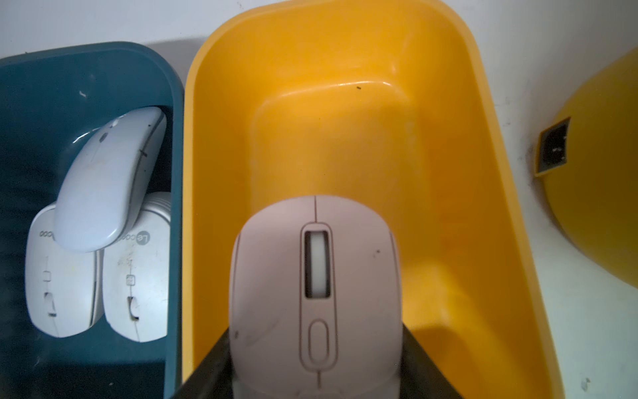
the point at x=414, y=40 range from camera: 14.7cm
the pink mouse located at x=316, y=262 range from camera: 7.2cm
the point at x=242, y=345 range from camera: 6.6cm
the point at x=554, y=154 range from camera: 15.3cm
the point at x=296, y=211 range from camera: 7.8cm
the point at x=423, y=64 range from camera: 15.3cm
